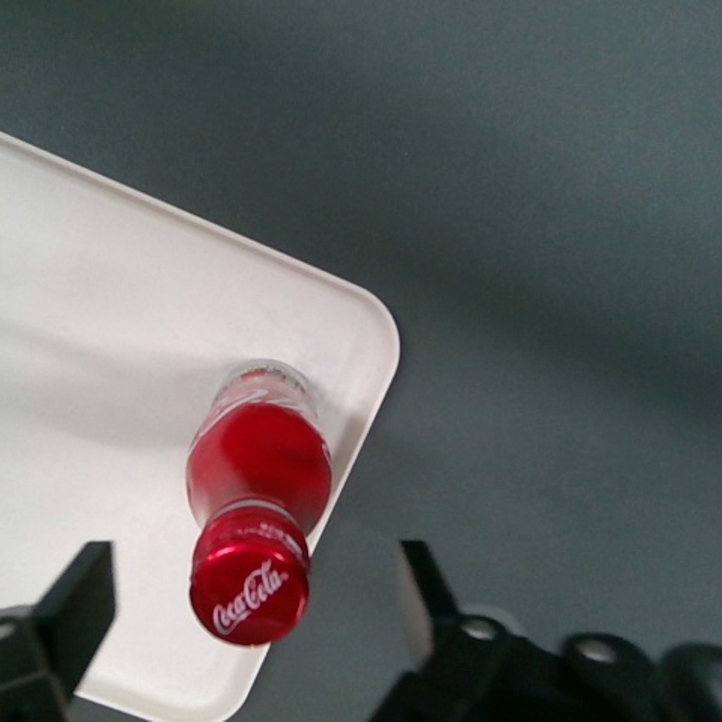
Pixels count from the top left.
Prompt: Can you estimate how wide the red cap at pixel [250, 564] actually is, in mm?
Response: 26 millimeters

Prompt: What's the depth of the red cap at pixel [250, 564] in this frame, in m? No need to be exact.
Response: 0.13 meters

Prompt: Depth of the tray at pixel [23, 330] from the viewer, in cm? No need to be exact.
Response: 30 centimeters

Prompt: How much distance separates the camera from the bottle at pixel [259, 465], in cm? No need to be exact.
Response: 17 centimeters

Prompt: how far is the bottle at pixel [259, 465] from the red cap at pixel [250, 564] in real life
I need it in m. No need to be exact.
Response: 0.05 meters

